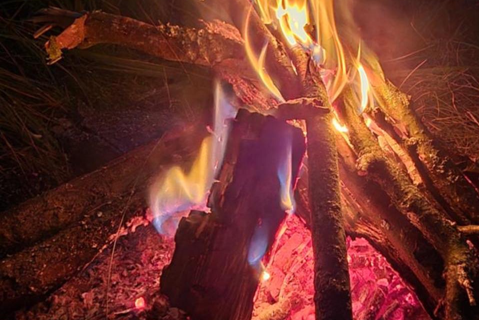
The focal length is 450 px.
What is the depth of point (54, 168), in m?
0.715
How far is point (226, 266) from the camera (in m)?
0.542
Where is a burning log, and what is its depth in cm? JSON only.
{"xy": [234, 227], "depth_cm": 56.5}
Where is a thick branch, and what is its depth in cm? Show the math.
Location: (154, 40)
Endpoints: (48, 38), (244, 52)
Apparent size = √((244 - 48)² + (52 - 38)²) = 196 px
Actual size ≈ 28.3 cm
Distance from the camera = focal length × actual size / apparent size = 450 × 28.3 / 196 = 65.0 cm
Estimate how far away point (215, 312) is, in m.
0.521
